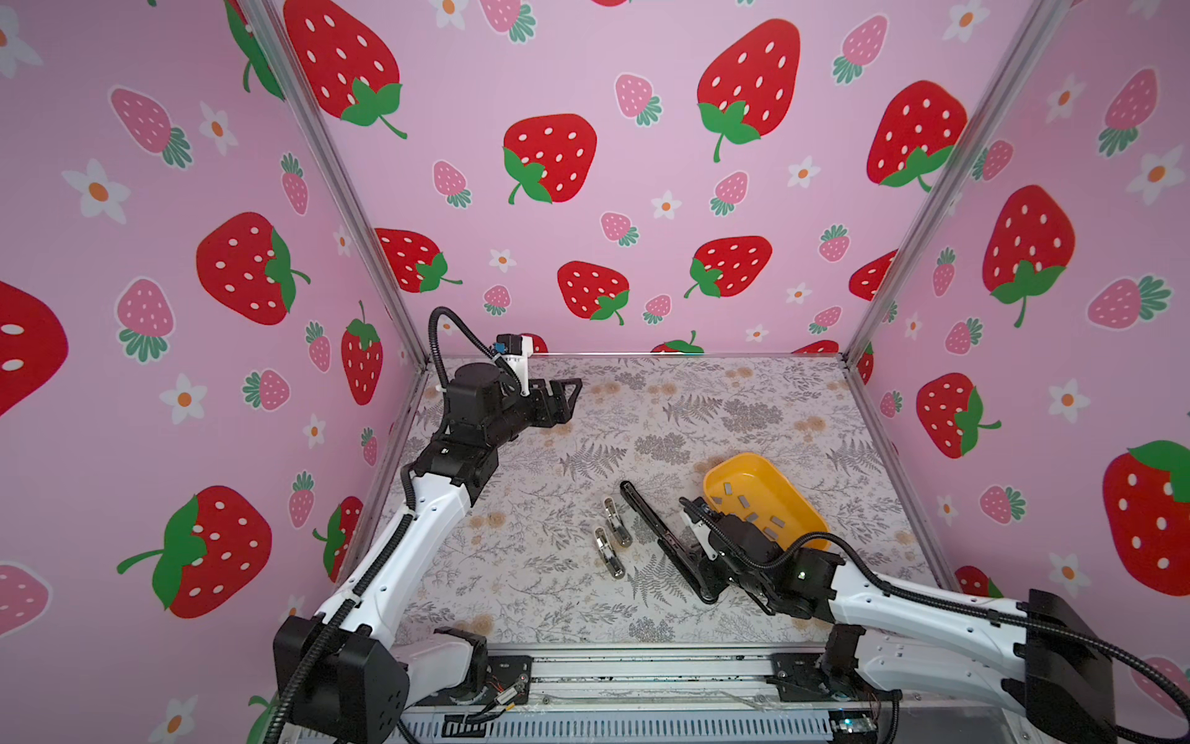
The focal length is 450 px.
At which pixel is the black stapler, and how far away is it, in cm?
(669, 543), 88.2 cm
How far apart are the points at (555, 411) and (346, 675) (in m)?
0.398
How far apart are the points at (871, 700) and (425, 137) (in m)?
1.247
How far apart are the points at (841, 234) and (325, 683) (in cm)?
116.1
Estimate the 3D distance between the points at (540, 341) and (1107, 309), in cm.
107.3
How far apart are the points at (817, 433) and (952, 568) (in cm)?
36.8
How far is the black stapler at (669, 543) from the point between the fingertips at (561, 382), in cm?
38.3
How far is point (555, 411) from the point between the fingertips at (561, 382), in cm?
9.2
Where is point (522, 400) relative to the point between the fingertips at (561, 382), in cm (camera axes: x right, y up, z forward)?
-4.7, -3.0, -10.0
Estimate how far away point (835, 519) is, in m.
0.938
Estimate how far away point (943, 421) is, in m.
0.923
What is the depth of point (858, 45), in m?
0.747
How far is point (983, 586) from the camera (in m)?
0.836
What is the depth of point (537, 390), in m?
0.660
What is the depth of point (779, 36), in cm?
73.9
